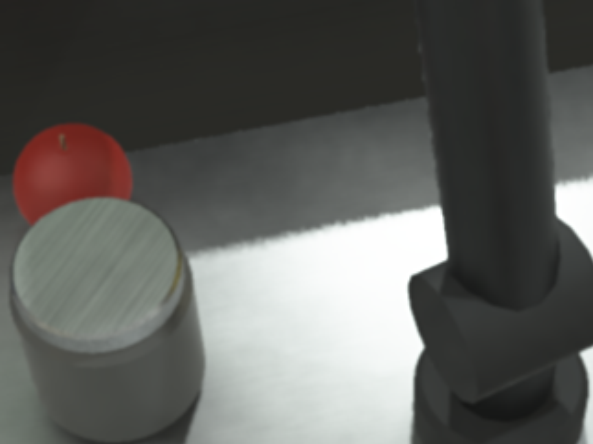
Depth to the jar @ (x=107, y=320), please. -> Roughly 80.7 cm from the viewpoint.
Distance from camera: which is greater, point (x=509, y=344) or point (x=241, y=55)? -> Point (x=241, y=55) is further away.
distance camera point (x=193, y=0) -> The depth is 98.9 cm.
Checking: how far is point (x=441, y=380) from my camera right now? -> Its depth is about 85.2 cm.
